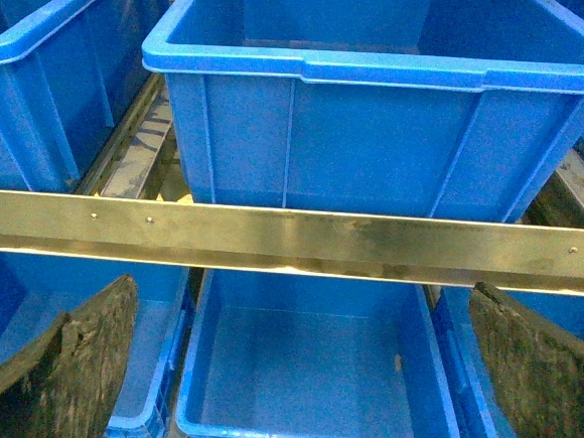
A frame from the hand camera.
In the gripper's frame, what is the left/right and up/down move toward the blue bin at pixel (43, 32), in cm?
left: 18.5, up: 2.7
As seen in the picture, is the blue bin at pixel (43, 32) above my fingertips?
yes
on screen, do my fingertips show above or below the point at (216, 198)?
below
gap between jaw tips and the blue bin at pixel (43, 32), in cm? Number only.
32.9
